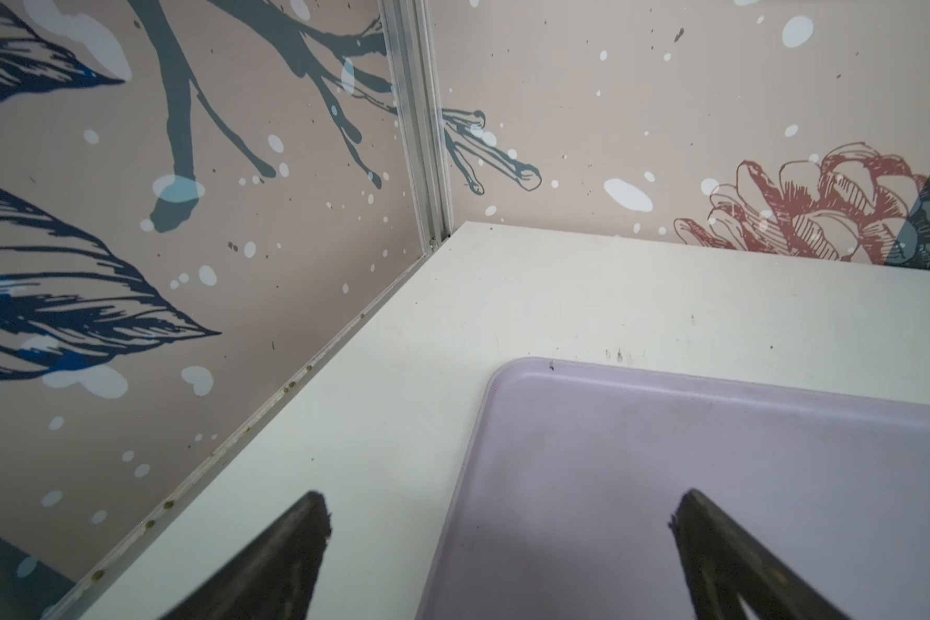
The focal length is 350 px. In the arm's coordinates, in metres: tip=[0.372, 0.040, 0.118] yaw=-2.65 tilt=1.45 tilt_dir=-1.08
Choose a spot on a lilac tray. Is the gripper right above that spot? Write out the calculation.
Lilac tray: pixel (862, 484)
Where the gripper would land: below the picture
Offset right in the picture ≈ 0.204 m
Offset up in the picture ≈ 0.061 m
Picture right, in the arm's axes = (cos(yaw), sin(yaw)) = (cos(-2.65), sin(-2.65)) = (-0.882, -0.472)
Picture up, in the arm's axes = (-sin(yaw), cos(yaw)) = (0.472, -0.882)
Move = offset right × picture right + offset up × picture up = 0.204 × (-0.882, -0.472) + 0.061 × (0.472, -0.882) = (-0.151, -0.150) m
Goal = tip + move = (0.372, 0.040) + (-0.151, -0.150) = (0.221, -0.110) m
Distance to move = √((-0.151)² + (-0.150)²) = 0.213 m
Lined up (within 0.02 m)? 0.213 ≥ 0.02, so no
